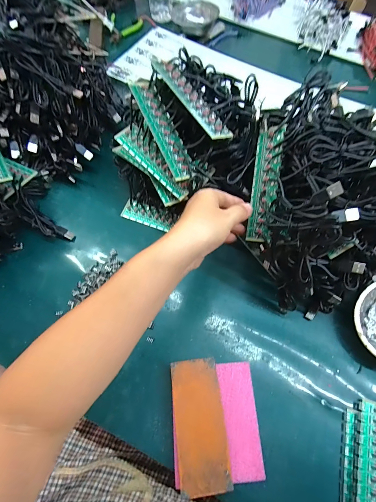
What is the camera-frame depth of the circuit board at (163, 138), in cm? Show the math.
Opposite edges: (137, 82), (187, 180)
True span across the line of sight ≈ 15.0 cm
Span in the image = √((187 - 137)² + (180 - 82)²) = 110 px
Focal length ≈ 250 px
Distance = focal length · true span / span in the image = 250 · 15.0 / 110 = 34.1 cm
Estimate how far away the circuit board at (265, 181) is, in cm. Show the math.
Opposite edges: (273, 126), (257, 243)
True span across the line of sight ≈ 15.5 cm
Span in the image = √((273 - 257)² + (243 - 126)²) = 118 px
Distance = focal length · true span / span in the image = 250 · 15.5 / 118 = 32.8 cm
